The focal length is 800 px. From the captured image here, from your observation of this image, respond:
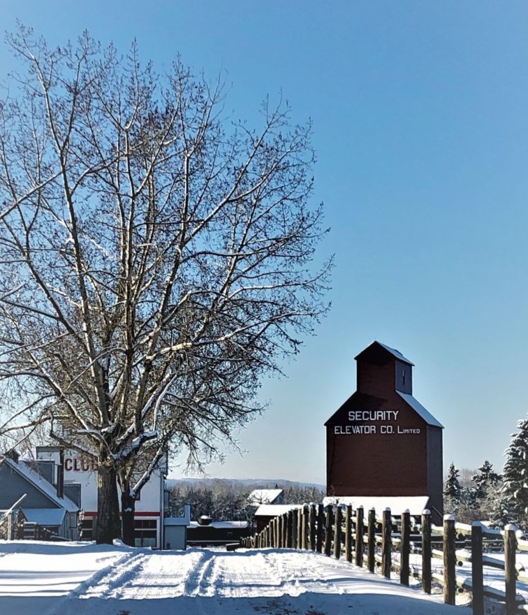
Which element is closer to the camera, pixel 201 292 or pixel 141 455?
pixel 201 292

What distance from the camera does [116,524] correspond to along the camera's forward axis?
20795 mm

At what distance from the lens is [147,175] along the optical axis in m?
19.9

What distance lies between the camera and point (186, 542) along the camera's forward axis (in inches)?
2950

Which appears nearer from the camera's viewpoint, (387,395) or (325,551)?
(325,551)

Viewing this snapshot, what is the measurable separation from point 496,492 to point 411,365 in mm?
10521

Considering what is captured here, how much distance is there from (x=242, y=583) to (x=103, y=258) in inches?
462

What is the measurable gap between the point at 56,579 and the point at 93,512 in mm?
49647

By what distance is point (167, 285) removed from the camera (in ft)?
64.5

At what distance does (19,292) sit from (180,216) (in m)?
4.41

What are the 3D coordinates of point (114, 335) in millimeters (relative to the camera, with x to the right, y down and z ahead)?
(-4014, 761, 21521)

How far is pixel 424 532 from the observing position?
11.0m

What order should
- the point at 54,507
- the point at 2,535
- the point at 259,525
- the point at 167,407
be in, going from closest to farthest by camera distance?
1. the point at 167,407
2. the point at 2,535
3. the point at 54,507
4. the point at 259,525

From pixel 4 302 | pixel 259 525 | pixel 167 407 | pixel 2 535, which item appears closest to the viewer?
pixel 4 302

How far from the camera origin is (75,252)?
63.5 feet

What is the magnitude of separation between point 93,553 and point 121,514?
8.83 m

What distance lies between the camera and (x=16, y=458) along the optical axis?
72.0 ft

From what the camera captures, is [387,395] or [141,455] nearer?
[141,455]

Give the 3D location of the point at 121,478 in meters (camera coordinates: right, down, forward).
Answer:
(-4.47, 5.37, 25.16)

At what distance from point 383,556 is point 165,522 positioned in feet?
173

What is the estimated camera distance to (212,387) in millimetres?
21273

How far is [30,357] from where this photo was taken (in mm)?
19176

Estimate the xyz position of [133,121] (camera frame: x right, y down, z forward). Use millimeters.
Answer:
(-3252, -4629, 19924)
